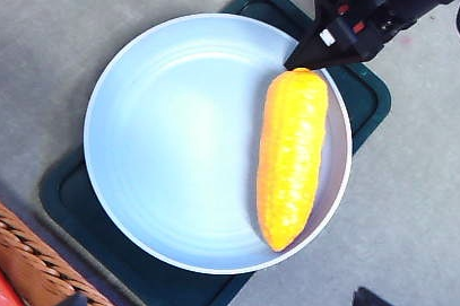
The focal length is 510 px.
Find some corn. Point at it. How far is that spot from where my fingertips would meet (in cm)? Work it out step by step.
Where the fingertips would meet: pixel (226, 304), depth ≈ 12.3 cm
Corn: pixel (297, 96), depth ≈ 38.7 cm
Ahead = object depth − fingertip depth = 38.7 − 12.3 = 26.4 cm
Right of the fingertips ≈ 5.6 cm
Down from the fingertips ≈ -9.4 cm
Distance = √(ahead² + right² + down²) = √(26.4² + 5.6² + (-9.4)²) = 28.6 cm
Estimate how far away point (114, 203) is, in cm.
36.9
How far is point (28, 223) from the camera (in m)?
0.38
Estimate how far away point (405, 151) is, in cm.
44.0
